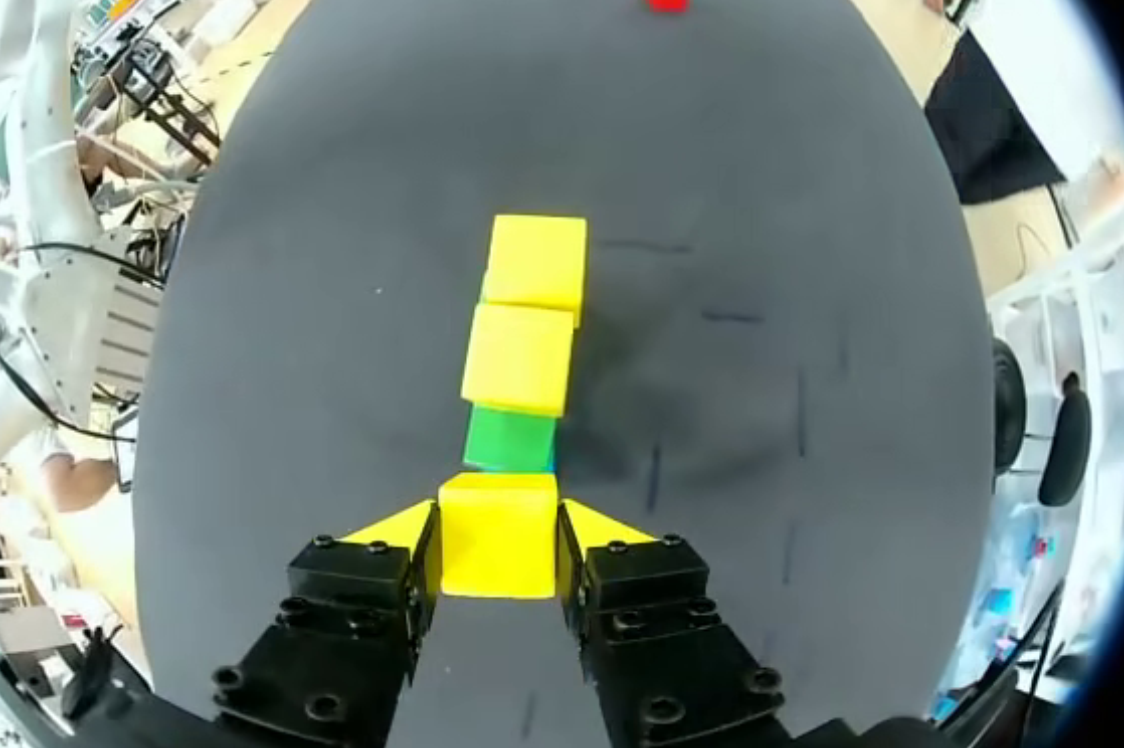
width of the yellow cube @ <521, 346> (inches)	1.1
distance from camera to the yellow cube @ <521, 346> (inches)	4.9
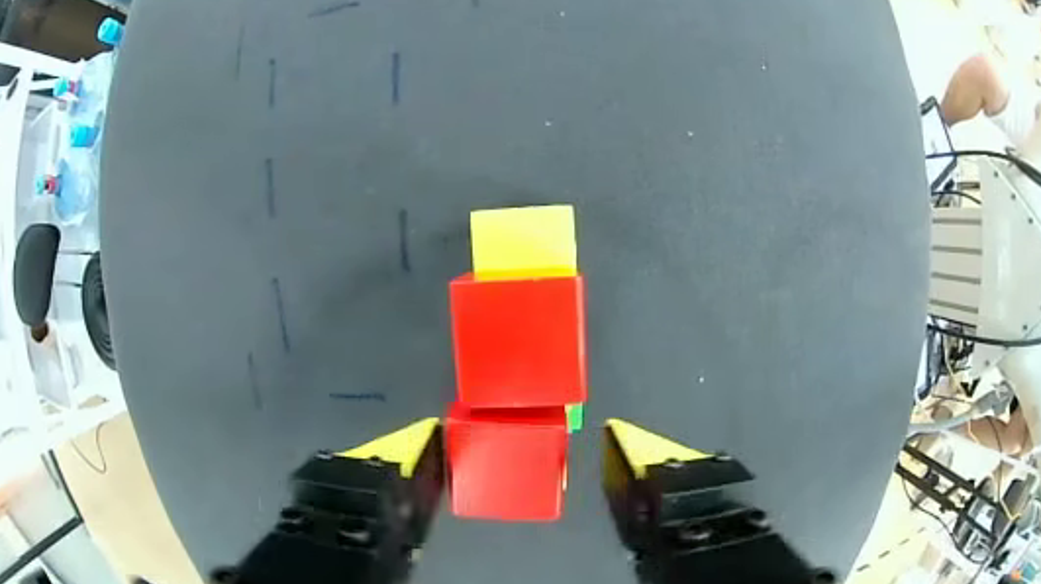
width of the red cube @ <516, 328> (inches)	1.2
distance from camera to the yellow cube @ <516, 242> (inches)	4.7
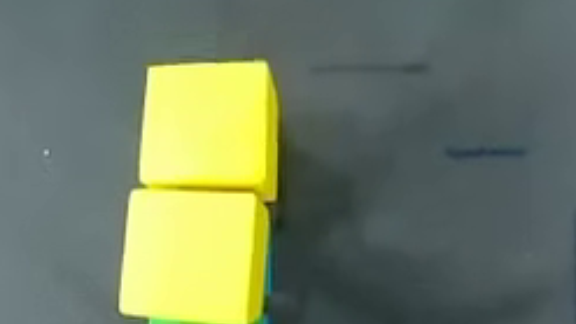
distance from camera to the yellow cube @ <211, 129> (inches)	4.5
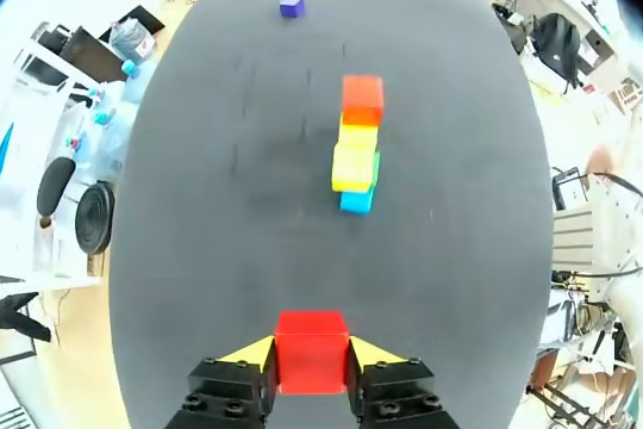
distance from camera to the yellow cube @ <353, 171> (inches)	7.4
